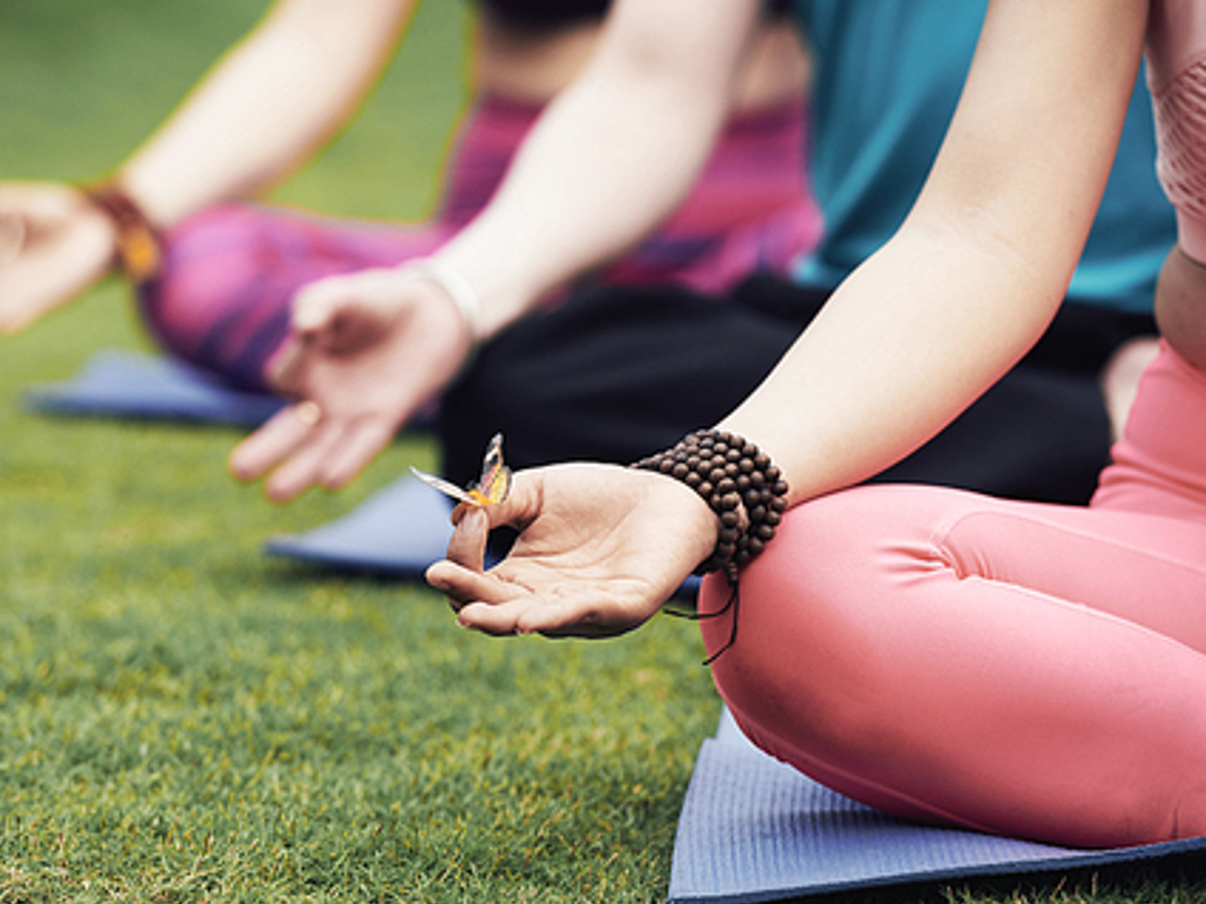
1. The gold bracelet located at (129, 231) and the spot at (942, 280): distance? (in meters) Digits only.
0.697
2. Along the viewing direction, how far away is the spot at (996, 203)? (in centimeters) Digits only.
94.6
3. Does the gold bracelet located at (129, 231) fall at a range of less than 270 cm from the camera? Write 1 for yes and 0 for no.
1
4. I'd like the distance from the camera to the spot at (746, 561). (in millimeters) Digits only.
940
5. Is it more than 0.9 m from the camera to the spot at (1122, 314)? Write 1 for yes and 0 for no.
1
